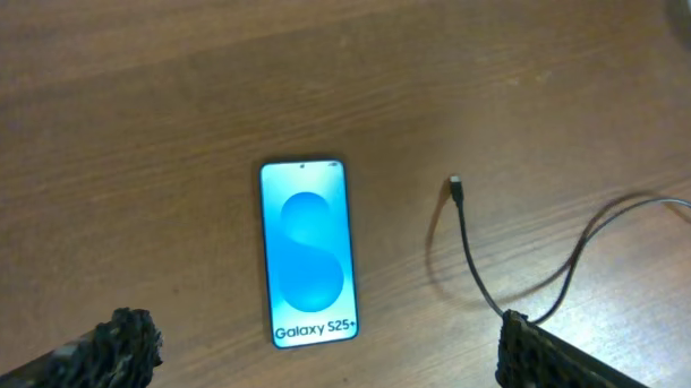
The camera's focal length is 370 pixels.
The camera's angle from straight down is 14 degrees.
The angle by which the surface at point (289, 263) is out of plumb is 89 degrees.
